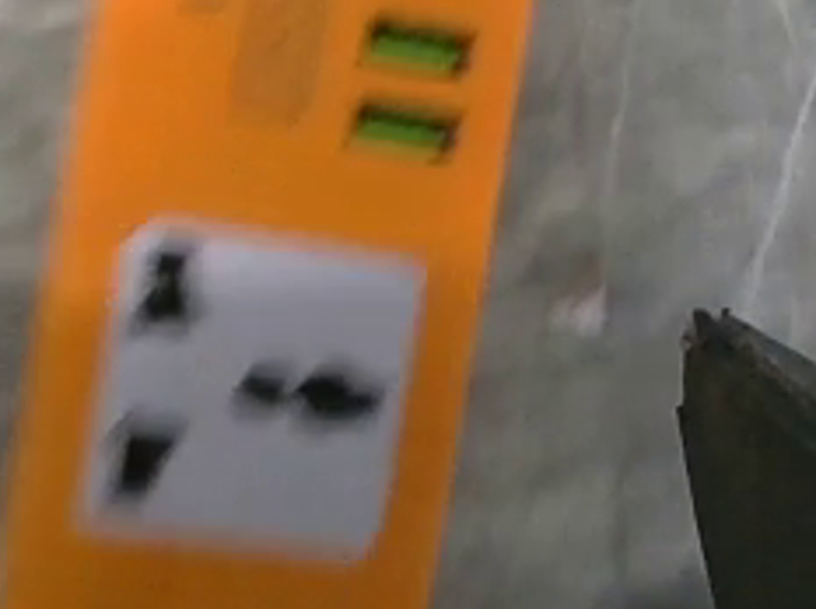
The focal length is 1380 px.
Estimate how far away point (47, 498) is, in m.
0.149
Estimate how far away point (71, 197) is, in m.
0.148
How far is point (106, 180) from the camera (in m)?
0.149
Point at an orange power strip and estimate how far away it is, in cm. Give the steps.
Position in the image: (278, 204)
Edges: (37, 331), (465, 405)
Apparent span = √((465 − 37)² + (405 − 331)²) = 434 px
Physical span ≈ 4.9 cm
Distance from the camera = focal length × physical span ÷ apparent span = 1380 × 4.9 ÷ 434 = 15.6 cm
